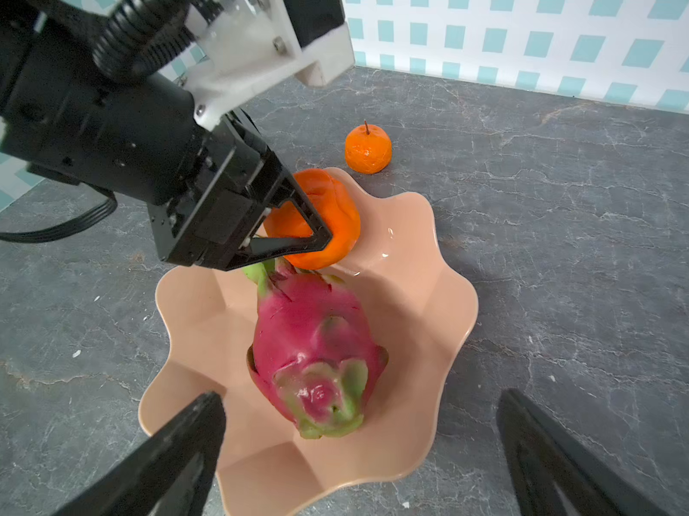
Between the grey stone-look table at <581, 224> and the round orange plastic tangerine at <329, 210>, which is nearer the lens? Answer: The round orange plastic tangerine
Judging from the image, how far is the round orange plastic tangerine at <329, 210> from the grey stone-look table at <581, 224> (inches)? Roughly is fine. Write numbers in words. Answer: Ten inches
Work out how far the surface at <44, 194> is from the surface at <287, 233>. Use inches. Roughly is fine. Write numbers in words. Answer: Twenty-one inches
